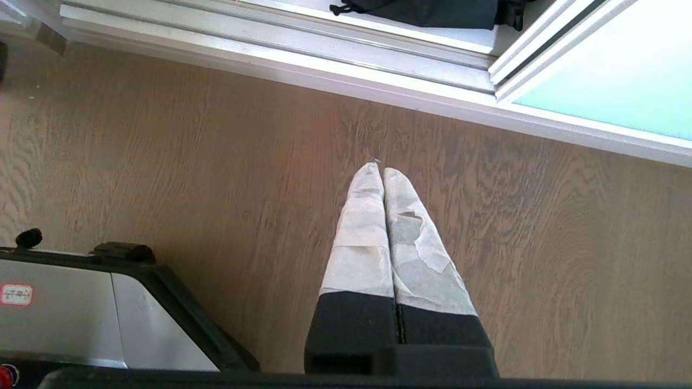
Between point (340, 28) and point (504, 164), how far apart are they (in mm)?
404

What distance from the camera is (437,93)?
620 mm

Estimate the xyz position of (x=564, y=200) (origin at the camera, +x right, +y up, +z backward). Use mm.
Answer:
(432, -6, -697)

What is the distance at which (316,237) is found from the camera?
66.1 cm

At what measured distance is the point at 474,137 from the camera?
68.9 cm

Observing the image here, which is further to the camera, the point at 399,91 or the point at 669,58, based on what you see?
the point at 399,91

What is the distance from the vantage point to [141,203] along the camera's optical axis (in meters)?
0.646

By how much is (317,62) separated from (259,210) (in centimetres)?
28.8

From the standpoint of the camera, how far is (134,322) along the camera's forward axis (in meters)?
0.395

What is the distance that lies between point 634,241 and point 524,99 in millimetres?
403

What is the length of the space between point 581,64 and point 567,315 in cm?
49.6

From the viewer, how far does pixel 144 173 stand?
649mm

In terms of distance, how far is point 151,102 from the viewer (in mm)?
657

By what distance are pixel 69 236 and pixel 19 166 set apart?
15.8cm

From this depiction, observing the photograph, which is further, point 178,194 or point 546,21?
point 178,194

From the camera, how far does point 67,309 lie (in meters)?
0.390

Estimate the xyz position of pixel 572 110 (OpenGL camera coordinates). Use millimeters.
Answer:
(378, 146, -584)

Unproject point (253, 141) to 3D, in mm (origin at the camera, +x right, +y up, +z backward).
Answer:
(-179, 105, -663)

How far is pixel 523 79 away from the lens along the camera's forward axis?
0.526 meters

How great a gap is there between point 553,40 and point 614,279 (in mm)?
517
